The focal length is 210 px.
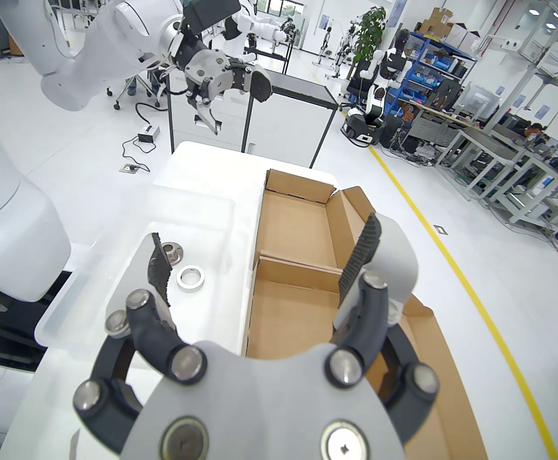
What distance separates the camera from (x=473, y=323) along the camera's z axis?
138.8cm

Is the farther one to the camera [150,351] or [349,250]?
[349,250]

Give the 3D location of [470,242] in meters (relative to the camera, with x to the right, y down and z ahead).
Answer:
(2.151, 0.225, 2.107)

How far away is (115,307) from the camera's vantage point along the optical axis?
0.078 m

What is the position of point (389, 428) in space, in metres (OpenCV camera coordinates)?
(0.028, 0.048, 0.045)

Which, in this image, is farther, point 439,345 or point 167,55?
point 439,345

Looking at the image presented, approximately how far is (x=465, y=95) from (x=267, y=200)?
466.6 cm

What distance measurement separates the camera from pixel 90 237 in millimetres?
1277

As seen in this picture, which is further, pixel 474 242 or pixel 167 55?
pixel 474 242

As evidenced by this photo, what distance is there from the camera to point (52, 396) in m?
0.239

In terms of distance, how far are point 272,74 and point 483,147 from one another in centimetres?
362.6

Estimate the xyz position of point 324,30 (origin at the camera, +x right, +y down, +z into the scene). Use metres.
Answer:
(1.432, -4.983, 5.188)

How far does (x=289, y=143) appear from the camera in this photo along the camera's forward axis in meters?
1.031

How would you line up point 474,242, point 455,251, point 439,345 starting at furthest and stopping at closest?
point 474,242
point 455,251
point 439,345

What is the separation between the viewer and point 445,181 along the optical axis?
126.12 inches

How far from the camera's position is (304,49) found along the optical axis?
18.174 ft

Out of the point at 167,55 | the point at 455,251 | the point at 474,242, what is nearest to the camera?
the point at 167,55

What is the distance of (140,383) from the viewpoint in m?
0.275

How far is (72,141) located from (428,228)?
11.862ft

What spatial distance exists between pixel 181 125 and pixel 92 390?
1.155 meters

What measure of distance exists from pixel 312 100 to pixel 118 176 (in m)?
1.643

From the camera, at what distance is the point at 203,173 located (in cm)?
64.2

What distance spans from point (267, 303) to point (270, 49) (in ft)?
13.807
